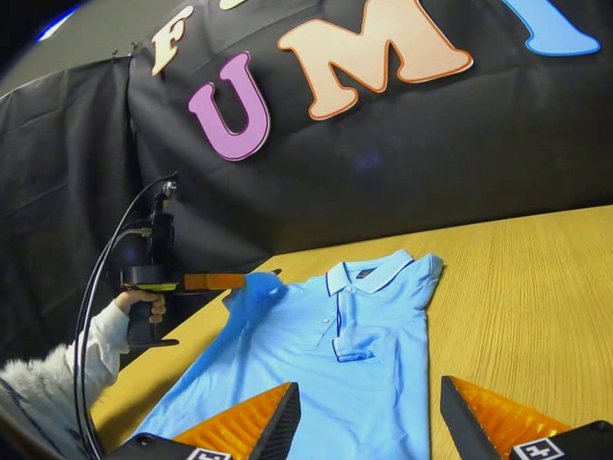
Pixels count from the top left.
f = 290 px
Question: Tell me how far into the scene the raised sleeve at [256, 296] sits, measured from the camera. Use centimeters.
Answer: 49.6 cm from the camera.

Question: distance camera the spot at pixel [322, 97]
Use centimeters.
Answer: Somewhere near 56.8 cm.

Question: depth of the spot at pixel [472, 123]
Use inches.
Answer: Its depth is about 17.1 in.

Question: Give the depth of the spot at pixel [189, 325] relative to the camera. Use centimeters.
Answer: It's about 58.7 cm away.

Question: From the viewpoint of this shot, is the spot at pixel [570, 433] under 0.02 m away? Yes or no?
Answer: No.

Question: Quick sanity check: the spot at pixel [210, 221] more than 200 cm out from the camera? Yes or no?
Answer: No.

